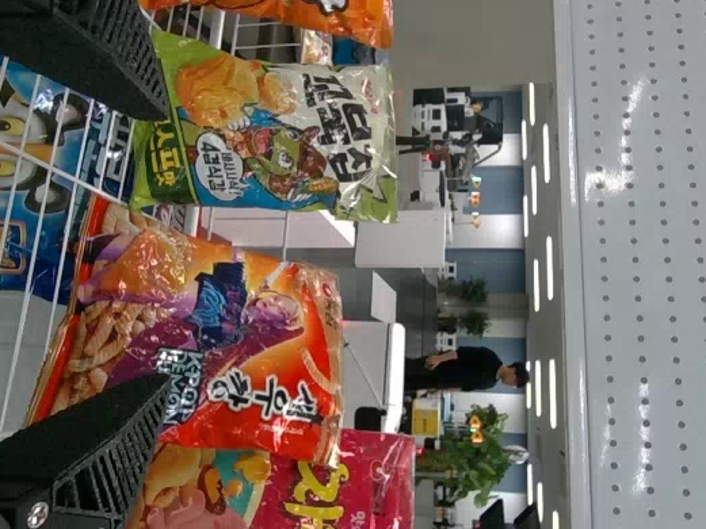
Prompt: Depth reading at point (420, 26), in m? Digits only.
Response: 2.056

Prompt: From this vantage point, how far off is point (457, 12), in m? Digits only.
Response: 1.953

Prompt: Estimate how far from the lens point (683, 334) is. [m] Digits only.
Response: 0.407

